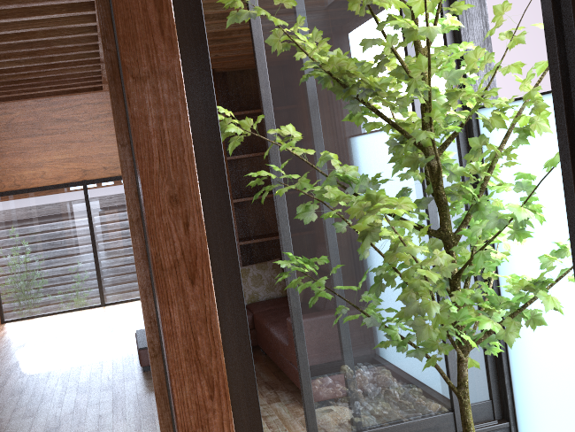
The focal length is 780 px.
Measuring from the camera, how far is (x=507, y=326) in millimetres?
2649

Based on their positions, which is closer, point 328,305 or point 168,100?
point 168,100

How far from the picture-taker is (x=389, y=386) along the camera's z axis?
12.2 feet

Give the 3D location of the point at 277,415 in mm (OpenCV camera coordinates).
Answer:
(-58, 1131, 4461)

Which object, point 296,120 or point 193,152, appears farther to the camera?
point 296,120

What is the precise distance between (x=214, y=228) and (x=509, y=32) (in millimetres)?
1557

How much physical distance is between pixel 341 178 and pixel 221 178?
1384 millimetres

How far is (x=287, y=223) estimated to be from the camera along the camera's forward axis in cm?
358

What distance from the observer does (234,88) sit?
23.9ft

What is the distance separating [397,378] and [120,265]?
646 centimetres

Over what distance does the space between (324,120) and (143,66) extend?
2.30 m

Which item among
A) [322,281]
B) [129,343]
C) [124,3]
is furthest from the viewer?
[129,343]

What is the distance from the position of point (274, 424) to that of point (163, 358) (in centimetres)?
114

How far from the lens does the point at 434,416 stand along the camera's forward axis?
3777mm

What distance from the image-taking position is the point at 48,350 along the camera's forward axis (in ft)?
24.0

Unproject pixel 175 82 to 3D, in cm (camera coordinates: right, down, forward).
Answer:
(-20, -23, 138)

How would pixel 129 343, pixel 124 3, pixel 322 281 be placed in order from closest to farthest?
pixel 124 3, pixel 322 281, pixel 129 343

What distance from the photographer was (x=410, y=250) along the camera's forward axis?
217 centimetres

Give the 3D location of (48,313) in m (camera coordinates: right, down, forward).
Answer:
(-2.89, 1.18, 9.47)

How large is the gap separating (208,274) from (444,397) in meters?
2.67

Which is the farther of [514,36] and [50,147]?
[50,147]

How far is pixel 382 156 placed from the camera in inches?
145

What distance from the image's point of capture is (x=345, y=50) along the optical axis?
3.63 metres
